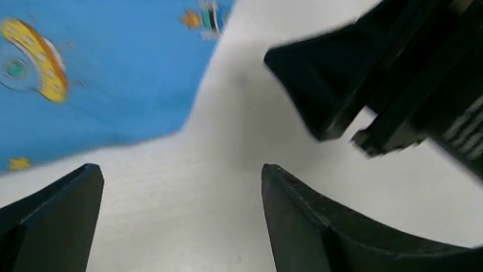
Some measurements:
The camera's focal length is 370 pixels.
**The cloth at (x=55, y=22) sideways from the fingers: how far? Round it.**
left by 8 centimetres

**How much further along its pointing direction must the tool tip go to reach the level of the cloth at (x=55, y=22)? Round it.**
~12 centimetres

